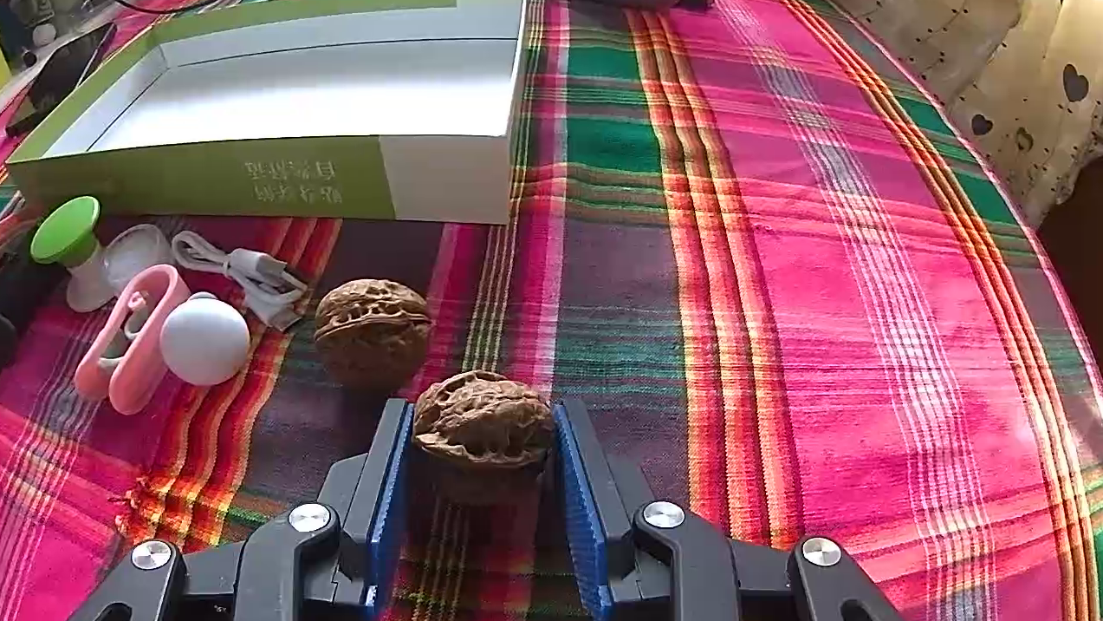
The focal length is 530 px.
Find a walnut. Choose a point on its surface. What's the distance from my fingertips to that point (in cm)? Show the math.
Where the fingertips would meet: pixel (483, 428), depth ≈ 12.9 cm
Walnut: pixel (374, 327), depth ≈ 12.5 cm
Forward = object depth − fingertip depth = 12.5 − 12.9 = -0.4 cm
Right of the fingertips ≈ -2.6 cm
Down from the fingertips ≈ -2.5 cm
Total distance = √(forward² + right² + down²) = √((-0.4)² + (-2.6)² + (-2.5)²) = 3.6 cm
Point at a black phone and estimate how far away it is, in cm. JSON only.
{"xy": [66, 68], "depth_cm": 32.2}
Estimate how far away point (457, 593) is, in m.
0.102
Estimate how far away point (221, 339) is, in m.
0.130
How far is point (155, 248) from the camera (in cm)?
15.6
